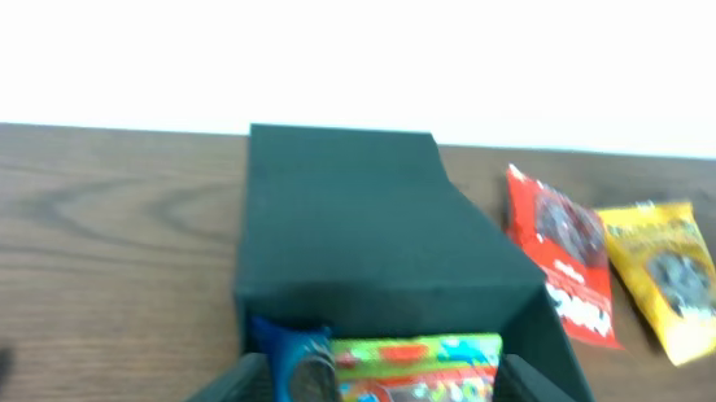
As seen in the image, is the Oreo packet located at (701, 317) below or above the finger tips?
above

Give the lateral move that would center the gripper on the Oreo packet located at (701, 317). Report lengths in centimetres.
right: 27.6cm

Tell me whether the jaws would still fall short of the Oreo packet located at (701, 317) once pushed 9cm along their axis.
yes

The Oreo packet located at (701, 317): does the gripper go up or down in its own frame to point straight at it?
down

